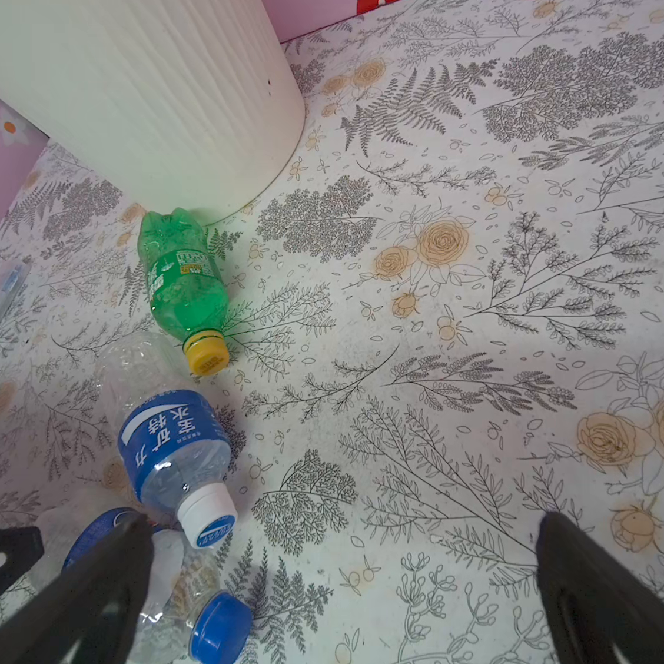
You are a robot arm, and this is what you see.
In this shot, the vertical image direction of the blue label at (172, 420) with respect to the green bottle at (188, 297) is down.
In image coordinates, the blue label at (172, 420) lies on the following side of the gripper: left.
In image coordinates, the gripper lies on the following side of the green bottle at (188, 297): right.
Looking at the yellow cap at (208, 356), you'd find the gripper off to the right in this shot.
